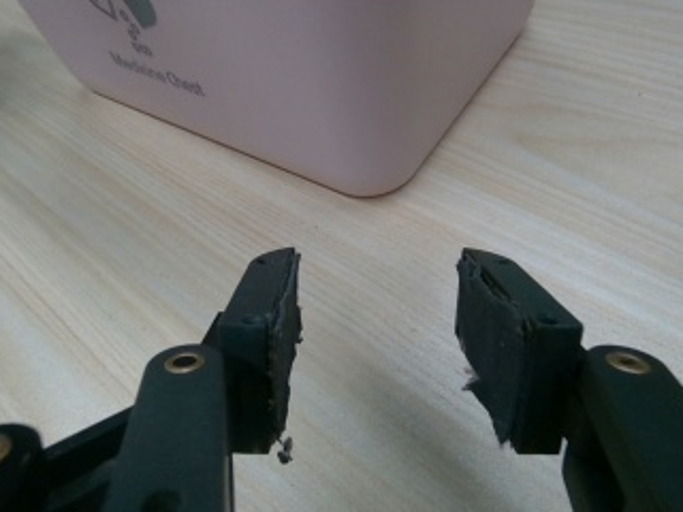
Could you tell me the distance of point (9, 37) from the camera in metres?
0.306

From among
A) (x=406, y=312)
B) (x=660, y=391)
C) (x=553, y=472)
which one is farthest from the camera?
(x=406, y=312)

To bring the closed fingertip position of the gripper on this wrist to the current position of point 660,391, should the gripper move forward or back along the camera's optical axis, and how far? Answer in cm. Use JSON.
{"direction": "back", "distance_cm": 5.0}

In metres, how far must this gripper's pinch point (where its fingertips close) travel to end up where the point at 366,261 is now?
0.049

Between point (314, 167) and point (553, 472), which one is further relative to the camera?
point (314, 167)

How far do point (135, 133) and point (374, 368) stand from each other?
16.4 cm

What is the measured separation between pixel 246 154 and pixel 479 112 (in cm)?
10.2

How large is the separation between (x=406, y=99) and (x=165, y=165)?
11.6cm

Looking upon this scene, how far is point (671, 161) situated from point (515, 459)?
0.413ft

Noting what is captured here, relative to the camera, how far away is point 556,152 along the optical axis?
18.0cm

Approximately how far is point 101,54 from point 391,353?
0.596ft

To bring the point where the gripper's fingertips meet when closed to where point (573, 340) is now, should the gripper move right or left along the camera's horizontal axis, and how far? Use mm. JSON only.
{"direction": "right", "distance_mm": 27}

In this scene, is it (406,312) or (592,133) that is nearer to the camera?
(406,312)

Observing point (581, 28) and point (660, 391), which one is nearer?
point (660, 391)

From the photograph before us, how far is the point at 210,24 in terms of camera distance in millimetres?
144

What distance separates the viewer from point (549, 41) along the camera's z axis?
0.220 metres

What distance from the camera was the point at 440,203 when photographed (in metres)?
0.174

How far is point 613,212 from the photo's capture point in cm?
16.1

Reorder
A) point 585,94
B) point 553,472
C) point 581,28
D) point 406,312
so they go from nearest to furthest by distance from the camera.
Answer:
point 553,472, point 406,312, point 585,94, point 581,28

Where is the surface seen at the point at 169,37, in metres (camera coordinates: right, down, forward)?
(-0.061, -0.077, 0.162)

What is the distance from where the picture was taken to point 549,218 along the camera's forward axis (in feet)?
0.535

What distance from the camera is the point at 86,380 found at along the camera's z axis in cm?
15.1

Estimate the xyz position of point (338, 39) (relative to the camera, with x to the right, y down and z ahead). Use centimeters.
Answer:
(-0.1, -5.7, 12.1)

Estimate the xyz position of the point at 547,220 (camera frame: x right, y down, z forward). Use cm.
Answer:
(7.2, -1.2, 16.3)

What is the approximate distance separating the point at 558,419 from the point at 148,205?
0.565 ft

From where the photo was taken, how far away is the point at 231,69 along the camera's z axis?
15.6cm

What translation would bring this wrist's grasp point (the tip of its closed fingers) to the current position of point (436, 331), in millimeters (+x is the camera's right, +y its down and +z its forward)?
(22, 15, 33)
